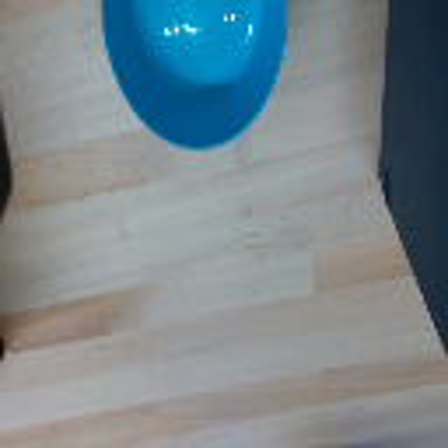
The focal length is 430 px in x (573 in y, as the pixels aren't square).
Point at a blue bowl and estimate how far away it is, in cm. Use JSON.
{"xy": [194, 61], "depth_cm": 33.3}
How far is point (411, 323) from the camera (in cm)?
41.4
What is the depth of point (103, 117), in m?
0.347
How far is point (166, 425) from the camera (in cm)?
45.4
